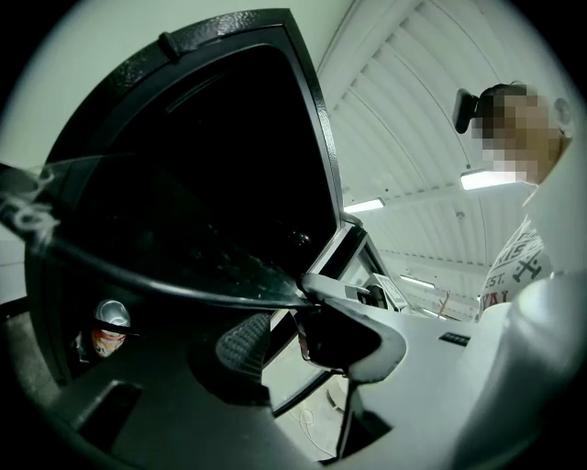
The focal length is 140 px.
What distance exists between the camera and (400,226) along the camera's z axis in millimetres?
2545

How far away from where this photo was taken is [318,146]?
14.2 cm

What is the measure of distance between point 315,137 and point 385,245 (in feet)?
14.057

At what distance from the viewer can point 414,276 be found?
350.9 centimetres

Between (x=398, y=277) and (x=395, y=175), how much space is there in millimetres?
4324

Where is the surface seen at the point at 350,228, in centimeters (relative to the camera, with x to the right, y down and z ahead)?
(12.9, -1.4, 30.3)

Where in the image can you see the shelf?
(165, 267)

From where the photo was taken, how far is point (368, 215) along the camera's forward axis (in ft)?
10.094

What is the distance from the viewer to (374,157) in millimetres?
1787

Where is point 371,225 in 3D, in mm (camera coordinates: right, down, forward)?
(1995, -226, 3329)

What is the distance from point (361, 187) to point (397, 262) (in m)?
2.820

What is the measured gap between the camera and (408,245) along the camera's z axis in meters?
2.771

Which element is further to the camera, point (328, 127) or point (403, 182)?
point (403, 182)

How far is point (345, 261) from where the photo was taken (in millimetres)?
264

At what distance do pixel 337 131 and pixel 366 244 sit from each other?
2334 millimetres

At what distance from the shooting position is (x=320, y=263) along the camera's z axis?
0.296 metres

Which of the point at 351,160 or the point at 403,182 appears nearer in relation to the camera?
the point at 403,182

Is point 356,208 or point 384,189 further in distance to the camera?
point 356,208
